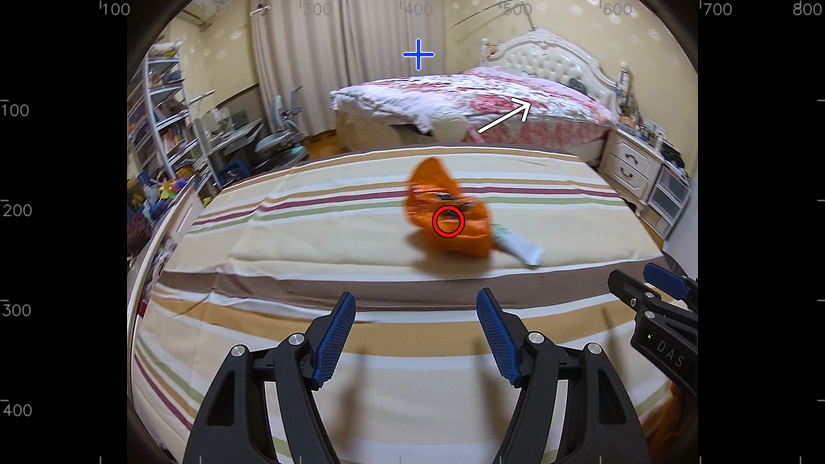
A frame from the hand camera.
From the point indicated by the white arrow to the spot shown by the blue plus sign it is 245.1 cm.
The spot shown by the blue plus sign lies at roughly 213.0 cm from the camera.
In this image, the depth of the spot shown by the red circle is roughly 15.9 cm.
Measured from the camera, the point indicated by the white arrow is 66.9 cm away.
